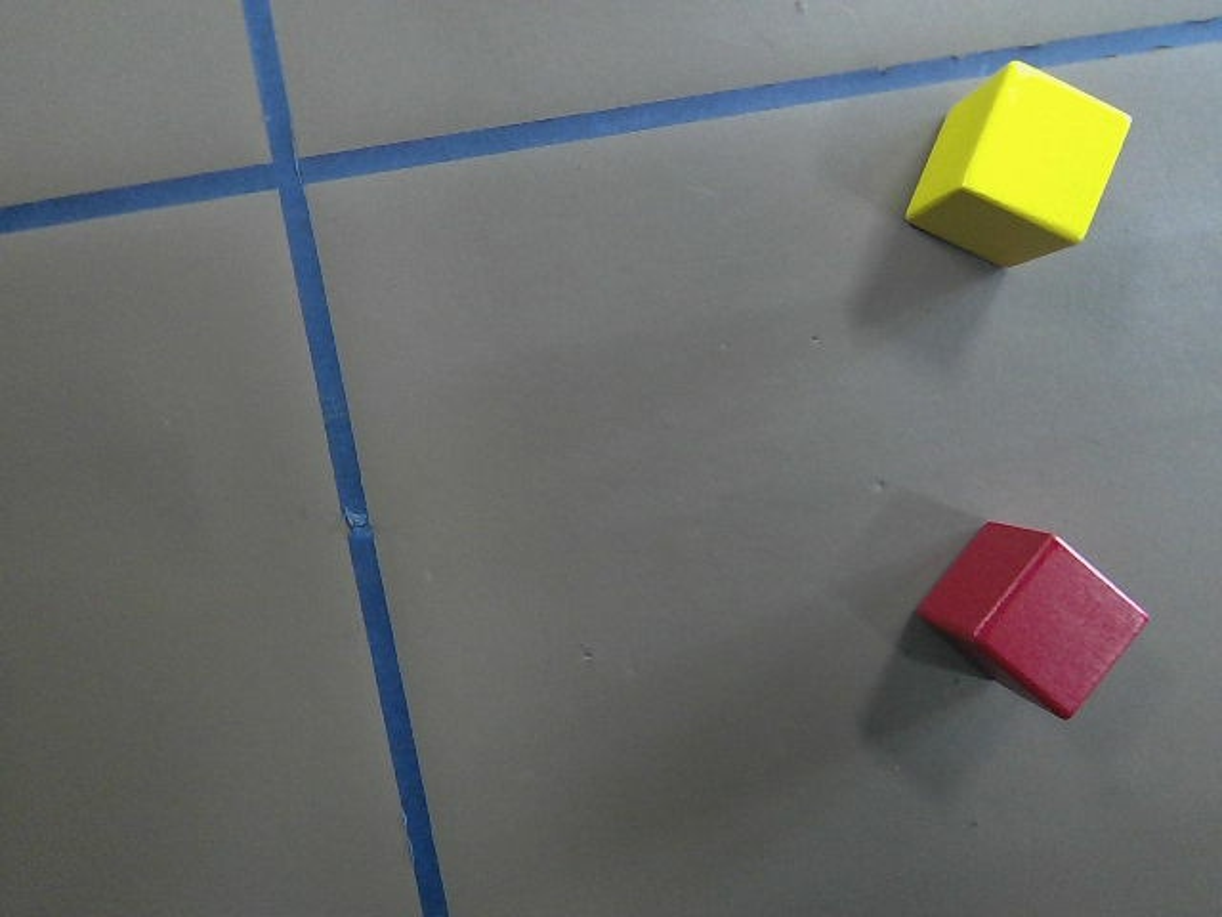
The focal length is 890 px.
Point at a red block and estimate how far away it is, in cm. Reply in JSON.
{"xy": [1020, 600], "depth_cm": 31.5}
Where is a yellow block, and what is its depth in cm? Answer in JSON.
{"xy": [1024, 153], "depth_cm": 30.8}
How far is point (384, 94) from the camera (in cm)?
33.6
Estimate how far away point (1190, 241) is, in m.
0.37
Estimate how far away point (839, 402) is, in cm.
35.5
